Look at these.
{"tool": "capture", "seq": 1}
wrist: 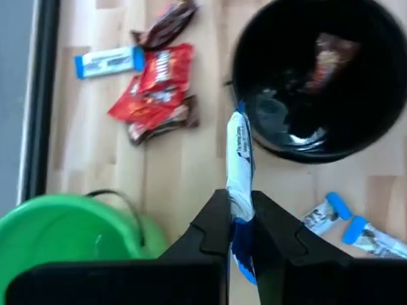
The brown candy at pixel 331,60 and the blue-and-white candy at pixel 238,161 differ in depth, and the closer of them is the blue-and-white candy.
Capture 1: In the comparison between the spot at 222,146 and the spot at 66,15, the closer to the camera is the spot at 222,146.
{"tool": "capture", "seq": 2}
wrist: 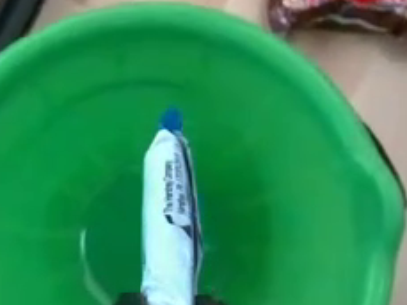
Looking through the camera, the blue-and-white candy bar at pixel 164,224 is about 0.107m away.
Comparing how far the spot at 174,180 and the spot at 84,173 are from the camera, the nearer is the spot at 174,180.
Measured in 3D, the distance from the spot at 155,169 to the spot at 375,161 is 0.107m.
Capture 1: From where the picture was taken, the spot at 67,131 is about 0.378m away.
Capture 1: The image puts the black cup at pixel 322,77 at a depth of 0.282m.
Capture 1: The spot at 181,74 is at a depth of 0.338m.
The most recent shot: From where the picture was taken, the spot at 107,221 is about 0.318m away.
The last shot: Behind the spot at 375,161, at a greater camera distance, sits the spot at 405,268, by 0.134m.
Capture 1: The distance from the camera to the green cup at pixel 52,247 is 0.296m.
